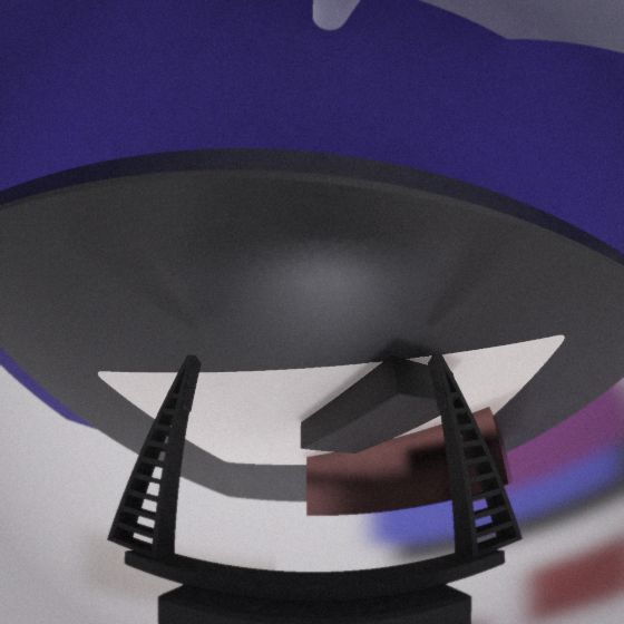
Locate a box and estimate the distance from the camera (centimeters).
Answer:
[373, 409], 14.2 centimeters

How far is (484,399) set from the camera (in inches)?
8.14

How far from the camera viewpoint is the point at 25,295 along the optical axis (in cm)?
10.6

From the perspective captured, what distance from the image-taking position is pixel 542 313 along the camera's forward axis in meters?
0.120

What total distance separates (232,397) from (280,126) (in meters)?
0.814

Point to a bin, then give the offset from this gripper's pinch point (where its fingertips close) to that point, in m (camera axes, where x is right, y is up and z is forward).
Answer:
[395,473], offset (0.086, -0.147, 0.128)

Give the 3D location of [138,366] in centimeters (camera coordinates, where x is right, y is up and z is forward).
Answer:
(-11.5, -3.6, 15.8)

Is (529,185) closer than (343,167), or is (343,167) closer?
(343,167)

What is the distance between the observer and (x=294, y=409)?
200 mm

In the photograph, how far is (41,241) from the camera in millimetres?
81

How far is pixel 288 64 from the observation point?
0.559 m

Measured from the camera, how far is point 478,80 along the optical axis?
0.538 metres

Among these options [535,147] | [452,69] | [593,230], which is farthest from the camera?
[593,230]

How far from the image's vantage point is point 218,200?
79 mm

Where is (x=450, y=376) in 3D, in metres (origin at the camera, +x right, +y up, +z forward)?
(0.061, -0.028, 0.109)

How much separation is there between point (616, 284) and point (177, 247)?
24.6 centimetres

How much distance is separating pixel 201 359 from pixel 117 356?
6.4 cm

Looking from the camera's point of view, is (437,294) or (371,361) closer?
(437,294)

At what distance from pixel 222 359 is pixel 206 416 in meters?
0.105
